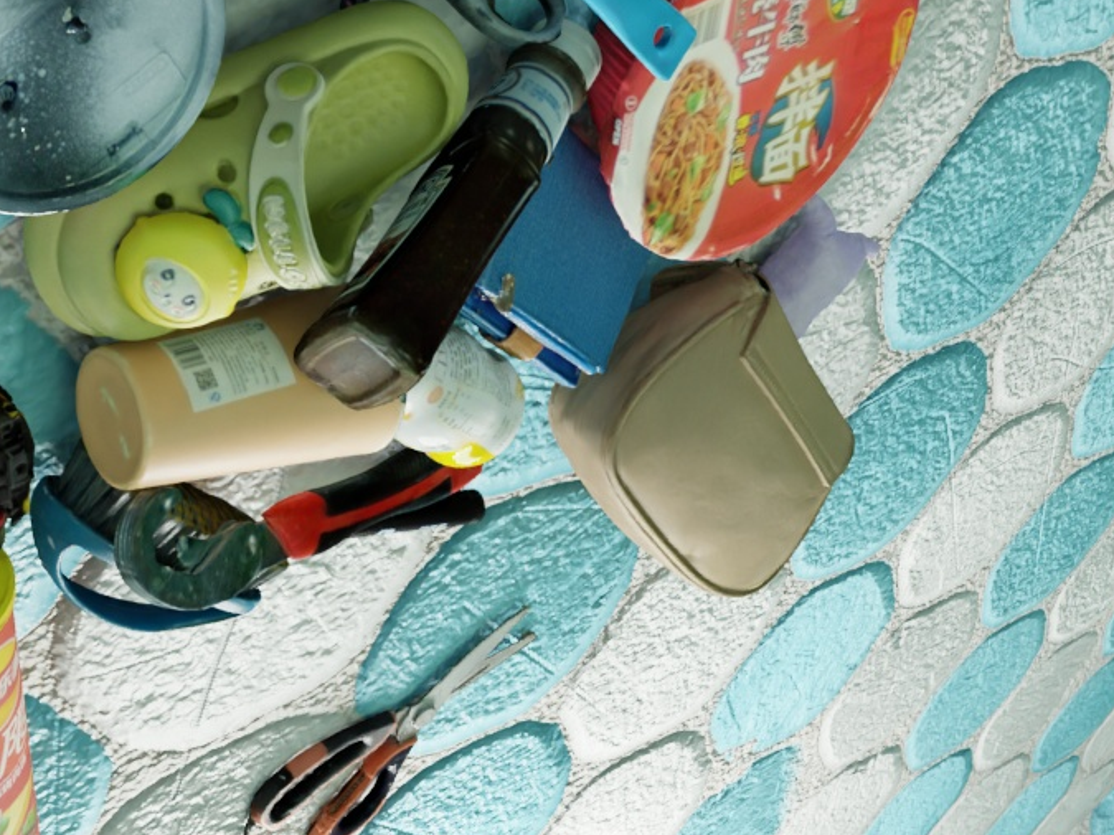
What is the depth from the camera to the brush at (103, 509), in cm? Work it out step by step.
Edges: (31, 505), (260, 596)
Actual size across the line of sight ≈ 11.1 cm
Apparent size = √((260 - 31)² + (596 - 505)²) = 246 px
Focal length ≈ 1510 px
Depth = focal length × actual size / apparent size = 1510 × 11.1 / 246 = 68.1 cm
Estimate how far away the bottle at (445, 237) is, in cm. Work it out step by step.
Edges: (593, 39), (331, 395)
Actual size across the line of sight ≈ 18.3 cm
Apparent size = √((593 - 331)² + (395 - 39)²) = 442 px
Depth = focal length × actual size / apparent size = 1510 × 18.3 / 442 = 62.5 cm
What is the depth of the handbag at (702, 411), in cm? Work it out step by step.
Edges: (618, 335), (817, 515)
Actual size across the line of sight ≈ 15.4 cm
Apparent size = √((817 - 618)² + (515 - 335)²) = 268 px
Depth = focal length × actual size / apparent size = 1510 × 15.4 / 268 = 86.8 cm
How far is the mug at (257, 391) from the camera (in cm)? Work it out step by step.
Edges: (86, 449), (399, 401)
Actual size across the line of sight ≈ 13.3 cm
Apparent size = √((399 - 86)² + (449 - 401)²) = 317 px
Depth = focal length × actual size / apparent size = 1510 × 13.3 / 317 = 63.4 cm
